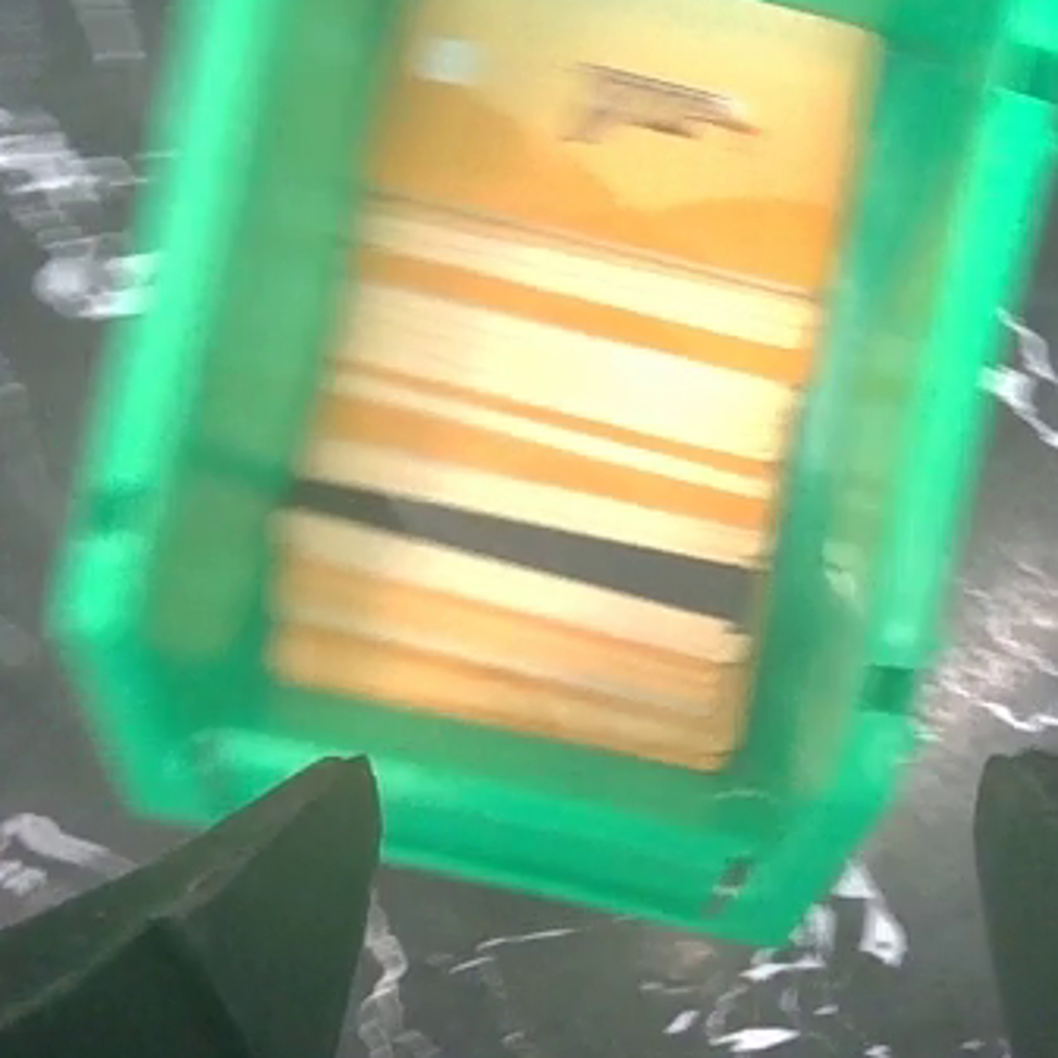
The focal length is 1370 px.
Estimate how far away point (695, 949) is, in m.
0.28
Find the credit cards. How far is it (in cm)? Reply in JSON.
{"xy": [582, 381], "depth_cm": 25.0}
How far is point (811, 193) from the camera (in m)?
0.25
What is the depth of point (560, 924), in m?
0.28
